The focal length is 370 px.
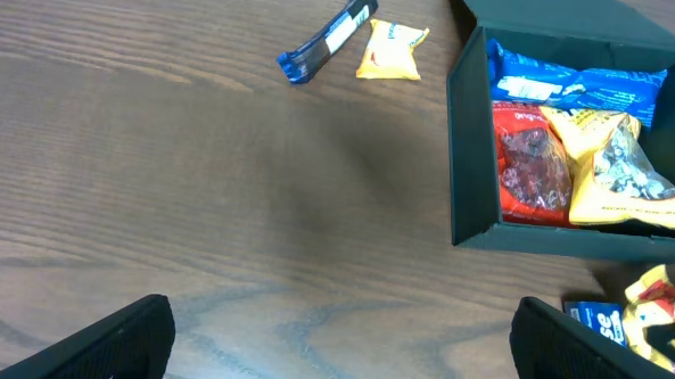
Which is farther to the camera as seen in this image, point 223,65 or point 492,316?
point 223,65

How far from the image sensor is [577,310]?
0.306 m

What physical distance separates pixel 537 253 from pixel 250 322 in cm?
25.9

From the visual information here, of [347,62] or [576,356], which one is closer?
[576,356]

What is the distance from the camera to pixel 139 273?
0.991 ft

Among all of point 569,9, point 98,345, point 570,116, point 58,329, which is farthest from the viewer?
point 569,9

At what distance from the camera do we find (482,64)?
0.308 meters

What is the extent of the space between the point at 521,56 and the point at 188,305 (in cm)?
35.3

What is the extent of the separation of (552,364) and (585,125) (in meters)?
0.329

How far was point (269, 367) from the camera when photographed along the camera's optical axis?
11.29 inches

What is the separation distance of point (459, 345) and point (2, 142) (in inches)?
17.16

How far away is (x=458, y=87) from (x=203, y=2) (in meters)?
0.287

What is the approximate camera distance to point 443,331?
30.5cm

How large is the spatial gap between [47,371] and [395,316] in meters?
0.276

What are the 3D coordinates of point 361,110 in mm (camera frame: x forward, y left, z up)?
(369, -24, 78)

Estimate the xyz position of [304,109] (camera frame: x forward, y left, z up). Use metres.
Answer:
(0.364, 0.033, 0.079)

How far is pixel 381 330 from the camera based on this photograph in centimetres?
30.2

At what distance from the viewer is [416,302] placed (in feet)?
1.022

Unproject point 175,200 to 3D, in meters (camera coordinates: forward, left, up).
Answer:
(0.324, 0.142, -0.010)

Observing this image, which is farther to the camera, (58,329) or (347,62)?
(347,62)

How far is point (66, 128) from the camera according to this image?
0.339m

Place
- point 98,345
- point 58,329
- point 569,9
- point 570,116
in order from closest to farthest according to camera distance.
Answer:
point 98,345
point 58,329
point 570,116
point 569,9

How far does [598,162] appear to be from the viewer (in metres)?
0.314
